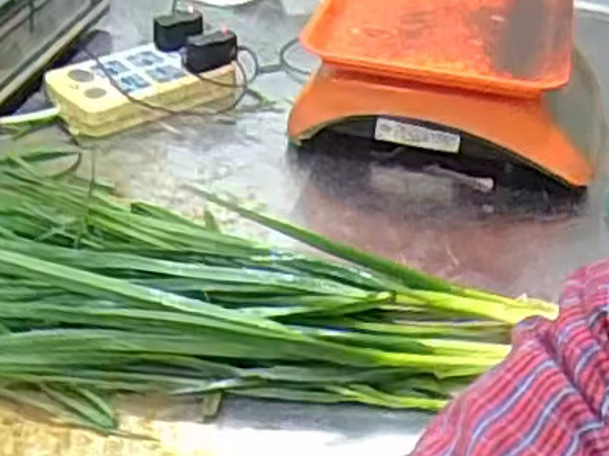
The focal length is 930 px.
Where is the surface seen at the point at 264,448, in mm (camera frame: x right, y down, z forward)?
(-27, 152, 628)

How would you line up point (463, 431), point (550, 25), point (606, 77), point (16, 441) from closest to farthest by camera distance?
point (463, 431), point (16, 441), point (550, 25), point (606, 77)

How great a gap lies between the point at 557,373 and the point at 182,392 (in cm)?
32.8

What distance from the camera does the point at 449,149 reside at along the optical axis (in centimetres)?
89.2

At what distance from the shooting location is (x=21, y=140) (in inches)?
35.04

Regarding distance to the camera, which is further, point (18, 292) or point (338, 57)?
point (338, 57)

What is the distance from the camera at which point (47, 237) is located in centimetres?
74.3

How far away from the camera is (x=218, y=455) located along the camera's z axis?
2.017ft

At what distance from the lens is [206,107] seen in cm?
94.1

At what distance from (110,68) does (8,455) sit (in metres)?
0.467

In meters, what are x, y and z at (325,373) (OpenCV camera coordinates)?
(0.014, 0.099, 0.622)

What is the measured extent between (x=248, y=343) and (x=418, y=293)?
13.6 centimetres

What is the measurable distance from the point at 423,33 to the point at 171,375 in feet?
1.433

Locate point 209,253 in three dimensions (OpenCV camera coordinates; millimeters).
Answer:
(-71, 19, 694)

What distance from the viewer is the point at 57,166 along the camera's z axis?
0.840m

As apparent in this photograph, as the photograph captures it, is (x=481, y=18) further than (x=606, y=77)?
No

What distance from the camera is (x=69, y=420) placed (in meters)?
0.608

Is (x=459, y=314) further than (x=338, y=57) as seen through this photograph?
No

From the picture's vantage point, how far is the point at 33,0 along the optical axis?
0.931 metres

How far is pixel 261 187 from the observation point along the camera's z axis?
0.848 m

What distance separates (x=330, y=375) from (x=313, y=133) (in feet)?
1.059

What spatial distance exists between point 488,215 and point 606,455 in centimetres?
51.3

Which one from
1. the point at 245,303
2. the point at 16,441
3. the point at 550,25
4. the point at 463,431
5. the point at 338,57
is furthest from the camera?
the point at 550,25
